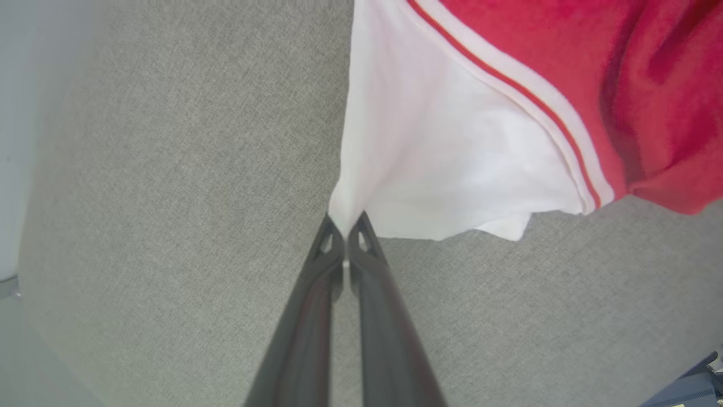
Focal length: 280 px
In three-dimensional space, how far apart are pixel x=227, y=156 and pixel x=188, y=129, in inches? 1.3 inches
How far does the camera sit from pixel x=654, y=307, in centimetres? 15.4 centimetres
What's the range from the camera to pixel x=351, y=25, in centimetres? 14.3 centimetres
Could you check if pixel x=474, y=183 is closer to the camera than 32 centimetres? yes
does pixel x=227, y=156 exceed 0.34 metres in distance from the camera no
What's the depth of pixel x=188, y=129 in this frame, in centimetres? 17.7 centimetres
